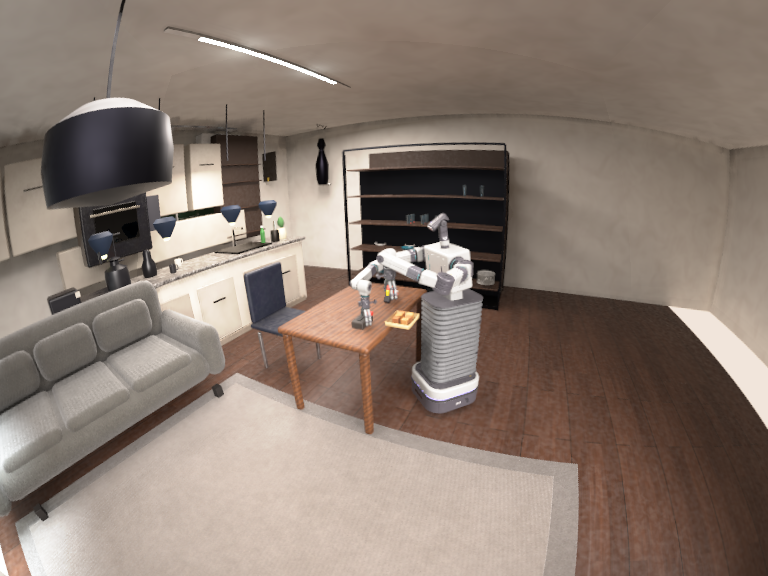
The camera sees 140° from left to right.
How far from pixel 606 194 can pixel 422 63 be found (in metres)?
3.636

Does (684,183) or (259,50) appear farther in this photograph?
(684,183)

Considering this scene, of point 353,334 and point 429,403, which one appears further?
point 429,403

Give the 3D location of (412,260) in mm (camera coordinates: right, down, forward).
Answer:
(214, -207, 2353)

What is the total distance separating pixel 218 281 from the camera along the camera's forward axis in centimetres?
330.9

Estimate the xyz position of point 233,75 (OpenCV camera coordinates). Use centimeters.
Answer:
(-148.5, -209.7, 235.9)

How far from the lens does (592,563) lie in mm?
934

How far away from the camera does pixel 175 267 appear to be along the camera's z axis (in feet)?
9.520

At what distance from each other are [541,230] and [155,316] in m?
5.481

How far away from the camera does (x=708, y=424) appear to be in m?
1.518

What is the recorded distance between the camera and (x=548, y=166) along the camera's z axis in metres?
4.355

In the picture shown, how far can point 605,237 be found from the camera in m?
4.265

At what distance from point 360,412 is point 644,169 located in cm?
543.4

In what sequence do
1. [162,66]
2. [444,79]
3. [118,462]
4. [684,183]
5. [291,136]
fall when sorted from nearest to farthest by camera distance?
[118,462] → [162,66] → [444,79] → [684,183] → [291,136]

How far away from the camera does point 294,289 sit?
4.620 m

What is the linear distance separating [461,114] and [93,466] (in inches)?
255.91

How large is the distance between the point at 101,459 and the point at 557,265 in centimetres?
637.3

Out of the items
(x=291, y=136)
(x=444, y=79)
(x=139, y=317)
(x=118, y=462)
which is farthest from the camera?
(x=291, y=136)

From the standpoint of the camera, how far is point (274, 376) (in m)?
2.869

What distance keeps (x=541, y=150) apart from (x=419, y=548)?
5.285 metres

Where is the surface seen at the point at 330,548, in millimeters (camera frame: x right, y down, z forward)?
(-282, 1371, 1241)

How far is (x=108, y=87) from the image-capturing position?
86.9 centimetres

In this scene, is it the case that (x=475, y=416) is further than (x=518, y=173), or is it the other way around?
(x=518, y=173)
